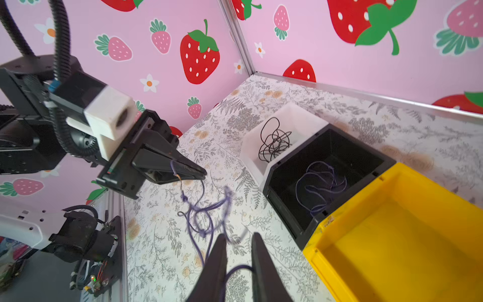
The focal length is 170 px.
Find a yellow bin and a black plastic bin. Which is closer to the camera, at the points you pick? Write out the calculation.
Yellow bin: at (396, 247), depth ~ 24.2 cm
Black plastic bin: at (356, 160), depth ~ 30.7 cm
Compare the depths: 24.2 < 30.7
Closer: yellow bin
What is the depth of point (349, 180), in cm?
32.5
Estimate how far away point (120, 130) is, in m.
0.143
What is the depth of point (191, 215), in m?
0.438
